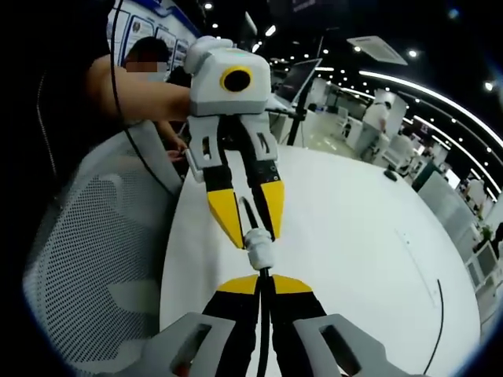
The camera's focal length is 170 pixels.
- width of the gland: 2.0 cm
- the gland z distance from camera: 11.6 cm
